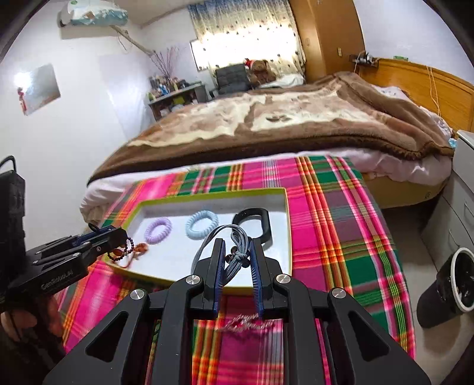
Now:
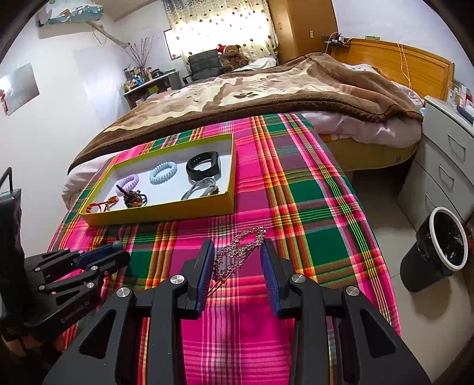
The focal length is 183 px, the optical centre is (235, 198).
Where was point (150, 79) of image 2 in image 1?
[176, 90]
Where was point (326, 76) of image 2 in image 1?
[357, 99]
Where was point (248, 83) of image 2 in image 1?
[279, 103]
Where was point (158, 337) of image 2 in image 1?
on the gripper
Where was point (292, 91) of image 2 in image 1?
[327, 118]
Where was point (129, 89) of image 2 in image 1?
[154, 98]
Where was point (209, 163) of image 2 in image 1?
[258, 224]
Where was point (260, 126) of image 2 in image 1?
[309, 173]
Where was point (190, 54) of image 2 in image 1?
[217, 67]
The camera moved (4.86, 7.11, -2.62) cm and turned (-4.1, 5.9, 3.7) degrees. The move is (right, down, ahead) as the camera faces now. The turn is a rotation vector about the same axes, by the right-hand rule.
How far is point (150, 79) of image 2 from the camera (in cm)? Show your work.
Match in image 1: (176, 90)
Lens distortion: too large to triangulate
Estimated depth ~ 200.4 cm
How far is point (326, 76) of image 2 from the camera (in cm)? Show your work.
Match in image 1: (357, 99)
Lens distortion: too large to triangulate
Estimated depth ~ 94.8 cm
